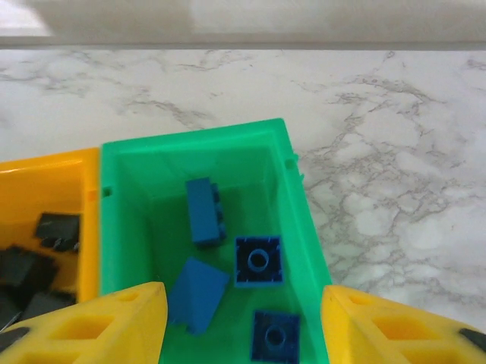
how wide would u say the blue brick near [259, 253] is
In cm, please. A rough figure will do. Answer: Around 3 cm
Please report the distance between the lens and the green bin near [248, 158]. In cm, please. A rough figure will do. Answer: Around 22 cm
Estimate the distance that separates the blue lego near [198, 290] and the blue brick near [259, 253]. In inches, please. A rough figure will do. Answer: Around 2 in
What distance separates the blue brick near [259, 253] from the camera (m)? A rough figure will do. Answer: Around 0.20 m
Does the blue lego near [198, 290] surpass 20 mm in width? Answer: Yes
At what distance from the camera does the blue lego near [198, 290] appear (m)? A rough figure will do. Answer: Around 0.19 m
